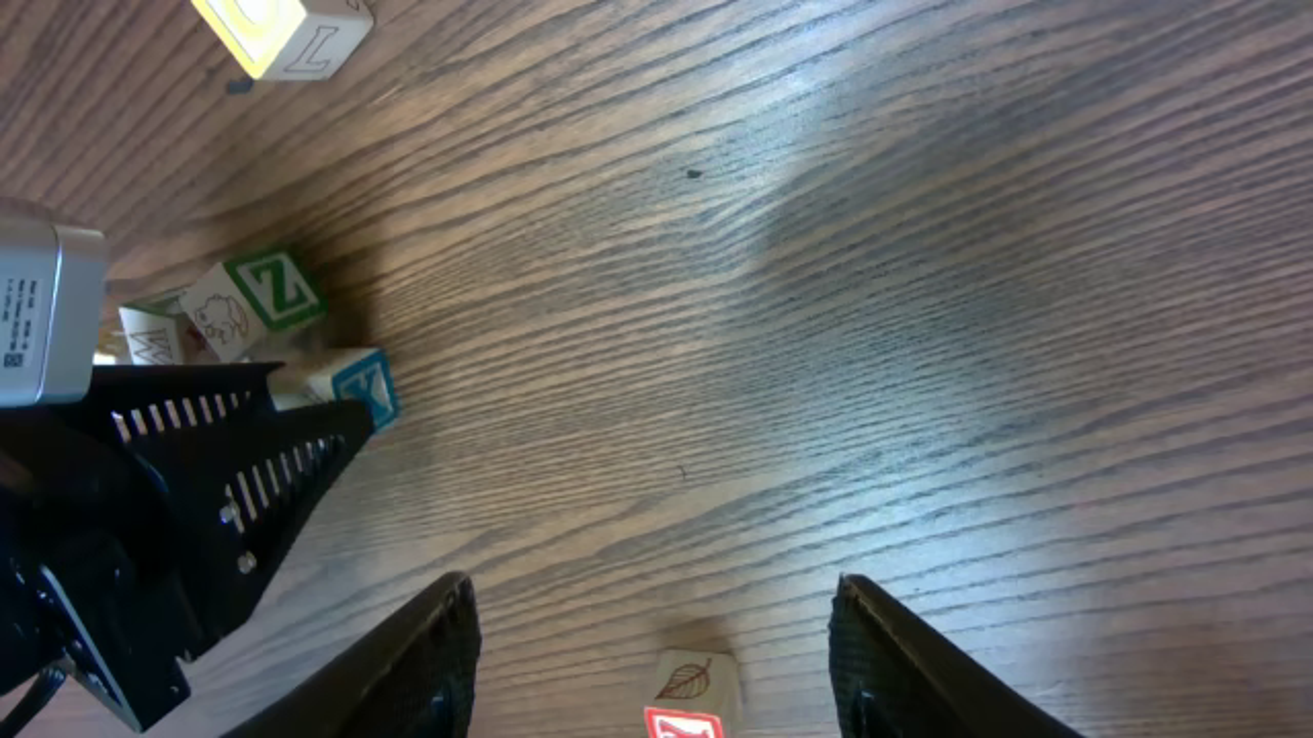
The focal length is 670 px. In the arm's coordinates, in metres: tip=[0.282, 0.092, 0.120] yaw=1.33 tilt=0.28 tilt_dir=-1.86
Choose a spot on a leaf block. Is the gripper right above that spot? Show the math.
Leaf block: at (690, 687)
Where the gripper would land: (765, 318)
Gap right in the picture ~ -0.016 m
Gap up in the picture ~ -0.146 m
Picture right, in the arm's axes = (cos(yaw), sin(yaw)) = (cos(1.33), sin(1.33)) = (0.238, 0.971)
Picture up, in the arm's axes = (-sin(yaw), cos(yaw)) = (-0.971, 0.238)
Move = gap right * picture right + gap up * picture up = -0.016 * (0.238, 0.971) + (-0.146) * (-0.971, 0.238) = (0.138, -0.050) m
Goal = tip + move = (0.282, 0.092) + (0.138, -0.050) = (0.420, 0.042) m
Distance to move = sqrt(0.138**2 + (-0.050)**2) = 0.147 m
Lined up (within 0.02 m)? 0.147 >= 0.02, so no
